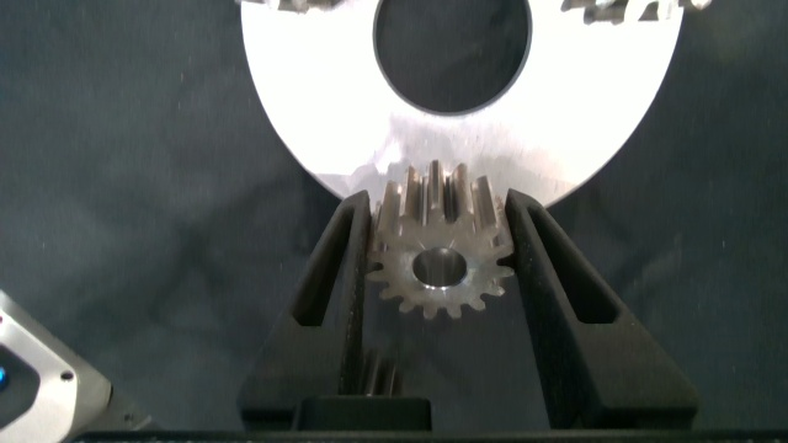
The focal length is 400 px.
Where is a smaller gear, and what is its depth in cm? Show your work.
Location: (438, 256)
Edge pixels: (374, 236), (512, 245)
Size in the image = sqrt((512 - 374)**2 + (245 - 236)**2) = 138 px
True size ~ 3.6 cm
Depth = focal length * true size / size in the image = 400 * 3.6 / 138 = 10.4 cm
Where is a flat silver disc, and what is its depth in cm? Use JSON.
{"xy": [319, 111], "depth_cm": 14.3}
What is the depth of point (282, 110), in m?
0.14
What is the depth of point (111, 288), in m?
0.20
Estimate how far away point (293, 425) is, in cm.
6.0
